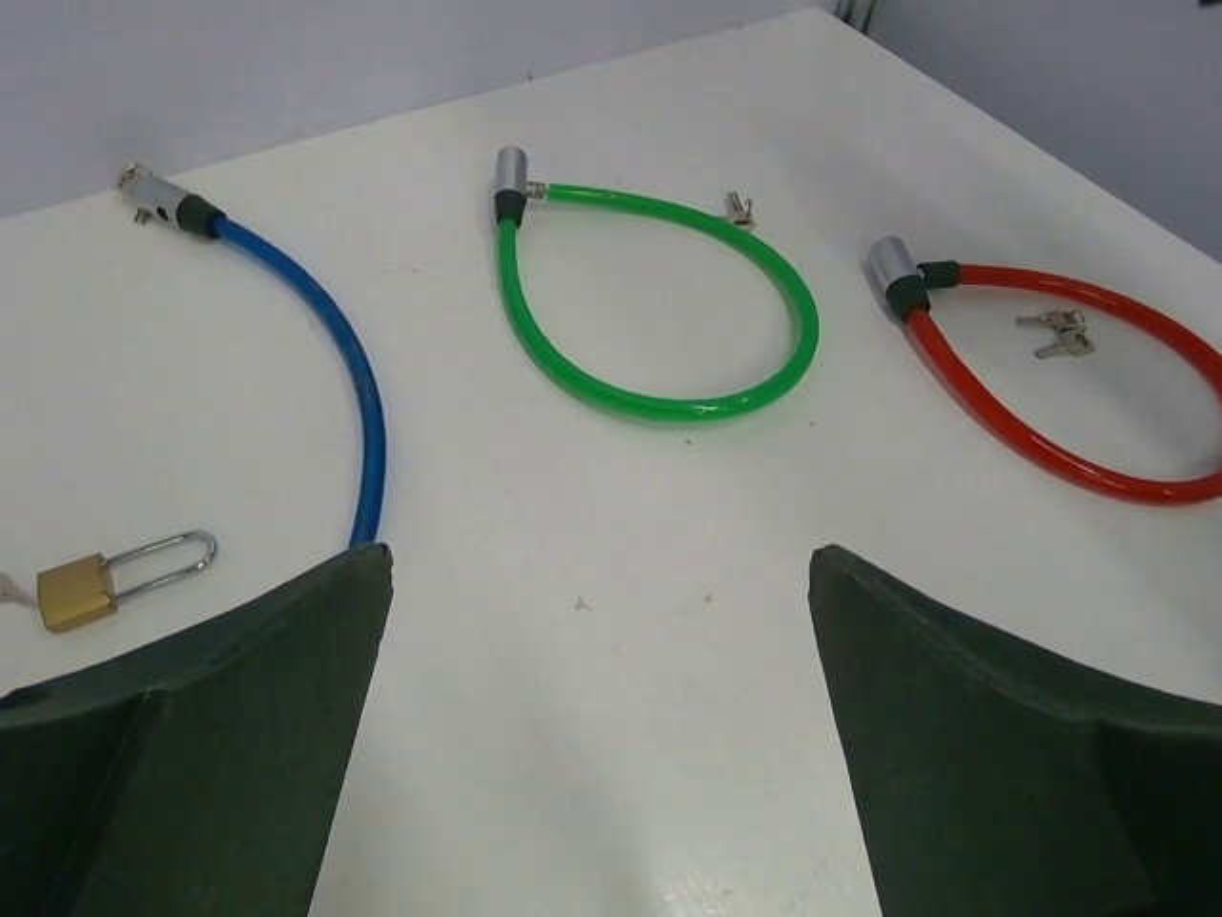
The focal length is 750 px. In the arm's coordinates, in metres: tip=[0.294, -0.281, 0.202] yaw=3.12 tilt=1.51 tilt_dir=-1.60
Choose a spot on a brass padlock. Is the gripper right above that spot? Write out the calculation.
Brass padlock: at (79, 593)
Where the gripper would land: (568, 791)
Error right in the picture ≈ -0.222 m
Error up in the picture ≈ 0.077 m
Picture right, in the arm's axes = (cos(yaw), sin(yaw)) = (cos(3.12), sin(3.12)) = (-1.000, 0.022)
Picture up, in the arm's axes = (-sin(yaw), cos(yaw)) = (-0.022, -1.000)
Move = error right · picture right + error up · picture up = -0.222 · (-1.000, 0.022) + 0.077 · (-0.022, -1.000) = (0.220, -0.082) m
Goal = tip + move = (0.294, -0.281) + (0.220, -0.082) = (0.514, -0.363) m
Distance to move = √(0.220² + (-0.082)²) = 0.235 m
Lined up (within 0.02 m)? 0.235 ≥ 0.02, so no
